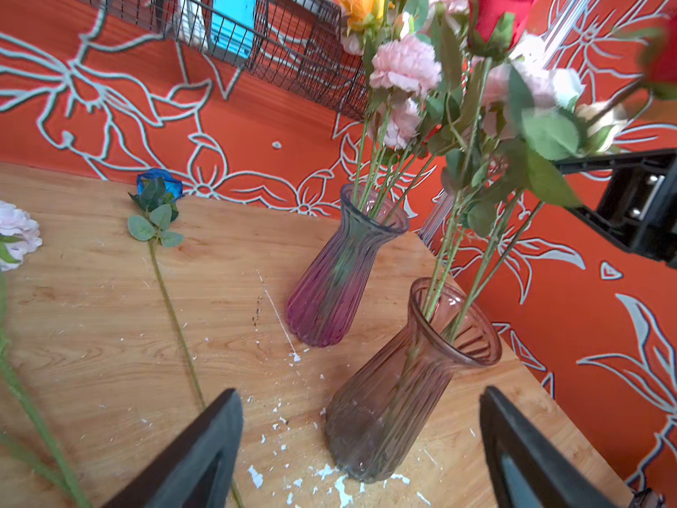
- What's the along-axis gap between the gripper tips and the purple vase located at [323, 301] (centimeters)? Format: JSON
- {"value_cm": 27}
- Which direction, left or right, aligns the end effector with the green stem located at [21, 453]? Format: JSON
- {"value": "left"}
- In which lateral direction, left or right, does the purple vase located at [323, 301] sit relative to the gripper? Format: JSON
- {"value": "left"}
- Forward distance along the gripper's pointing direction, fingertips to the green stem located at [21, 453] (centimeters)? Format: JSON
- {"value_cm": 8}
